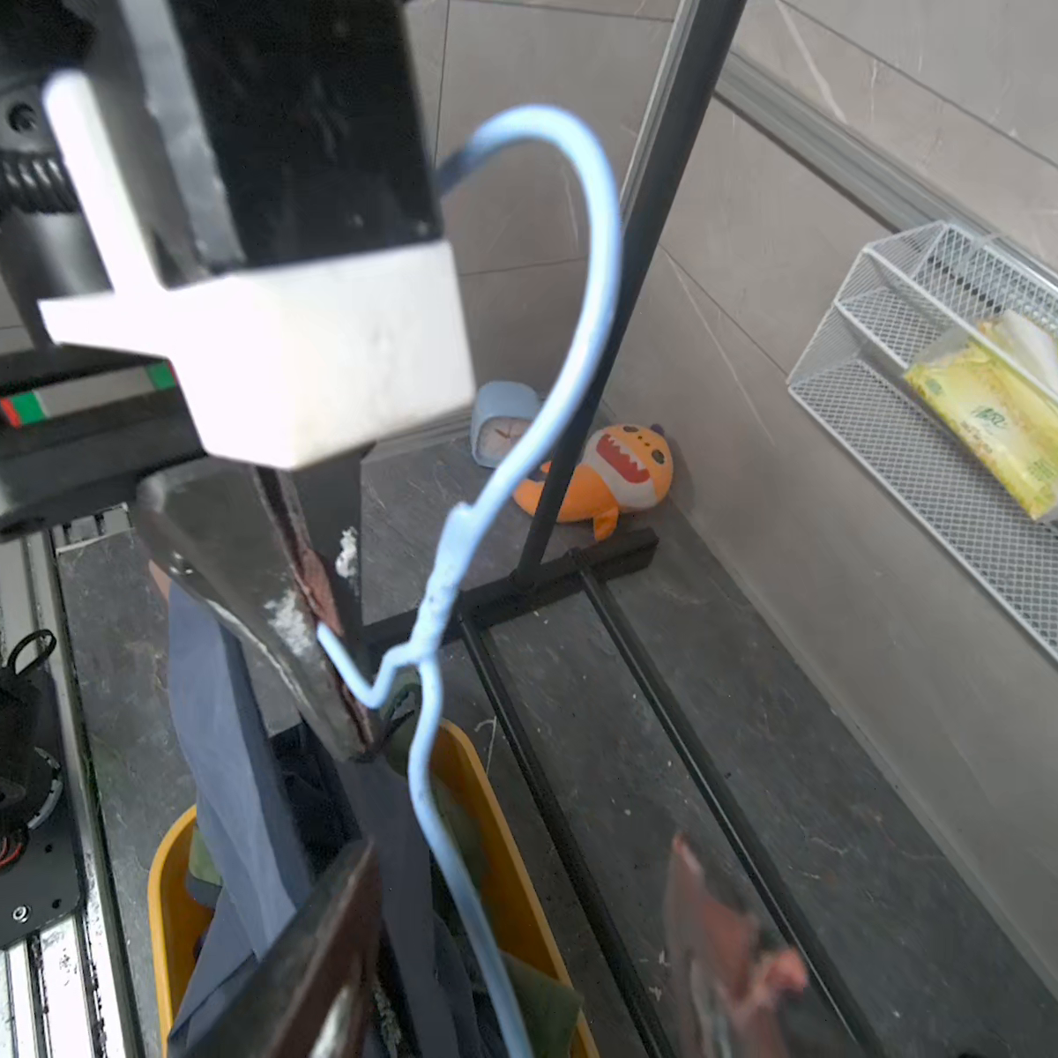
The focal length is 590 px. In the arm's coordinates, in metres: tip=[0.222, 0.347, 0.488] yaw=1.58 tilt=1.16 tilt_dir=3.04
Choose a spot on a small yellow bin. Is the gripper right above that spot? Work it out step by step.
Small yellow bin: at (507, 890)
Going straight down, the gripper lands at: (383, 1012)
Error right in the picture ~ 0.081 m
Error up in the picture ~ 0.070 m
Picture right, in the arm's axes = (cos(yaw), sin(yaw)) = (cos(1.58), sin(1.58)) = (-0.009, 1.000)
Picture up, in the arm's axes = (-sin(yaw), cos(yaw)) = (-1.000, -0.009)
Move = error right * picture right + error up * picture up = 0.081 * (-0.009, 1.000) + 0.070 * (-1.000, -0.009) = (-0.071, 0.080) m
Goal = tip + move = (0.222, 0.347) + (-0.071, 0.080) = (0.151, 0.427) m
Distance to move = sqrt((-0.071)**2 + 0.080**2) = 0.107 m
Lined up (within 0.02 m)? 0.107 >= 0.02, so no
